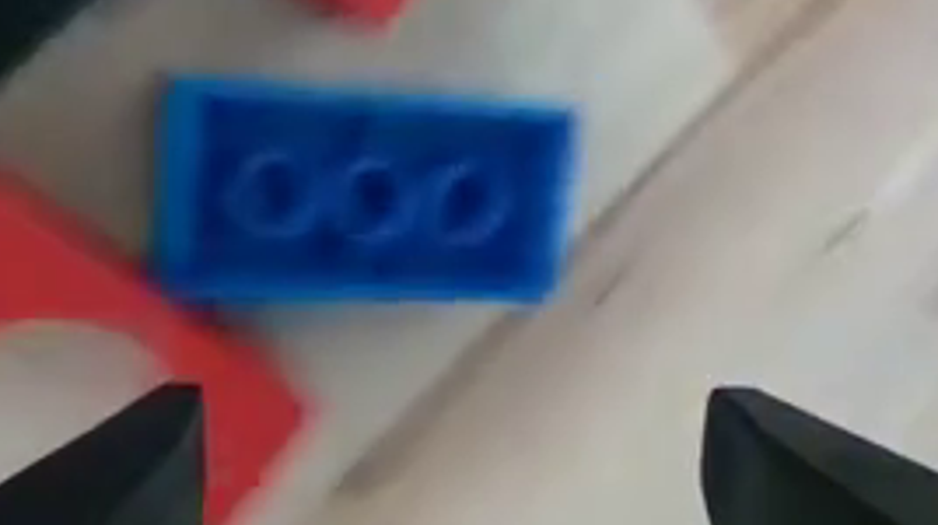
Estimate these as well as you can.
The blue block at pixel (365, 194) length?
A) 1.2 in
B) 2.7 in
B)
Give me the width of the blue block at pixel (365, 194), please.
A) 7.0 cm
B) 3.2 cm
B)
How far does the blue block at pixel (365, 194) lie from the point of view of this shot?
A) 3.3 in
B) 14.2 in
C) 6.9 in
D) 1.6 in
C)
